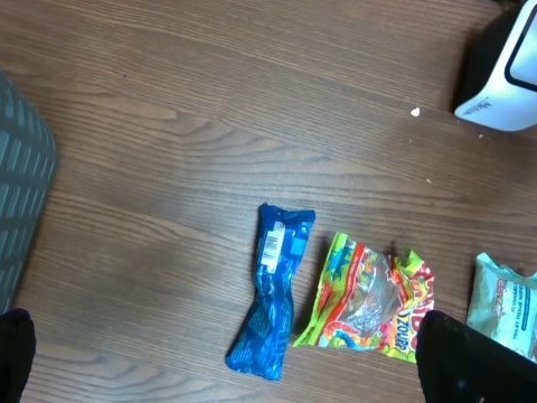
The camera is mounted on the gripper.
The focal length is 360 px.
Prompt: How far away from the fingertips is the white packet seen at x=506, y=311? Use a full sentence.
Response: Right now, the white packet seen at x=506, y=311 is 44.1 cm from the gripper tips.

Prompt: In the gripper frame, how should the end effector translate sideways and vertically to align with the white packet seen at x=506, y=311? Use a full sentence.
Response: To center the white packet seen at x=506, y=311 on the tool axis, the gripper moves 31.3 cm right and 20.8 cm down.

